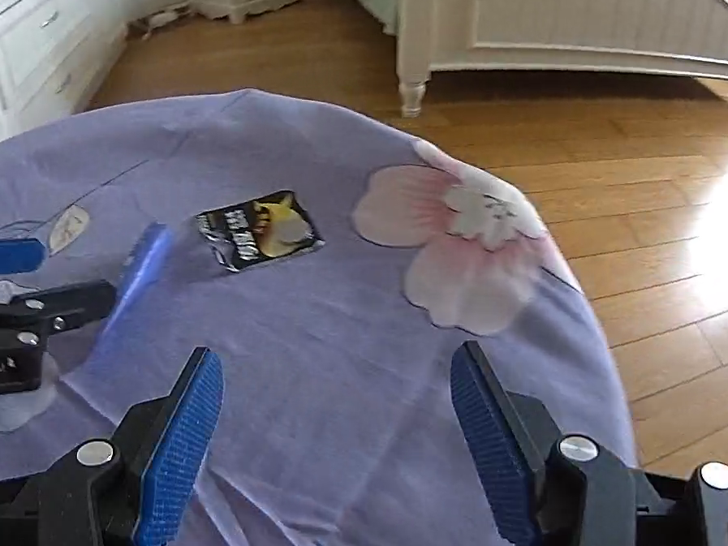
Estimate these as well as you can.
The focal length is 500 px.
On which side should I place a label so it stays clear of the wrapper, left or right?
right
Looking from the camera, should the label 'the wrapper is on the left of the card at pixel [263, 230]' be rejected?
no
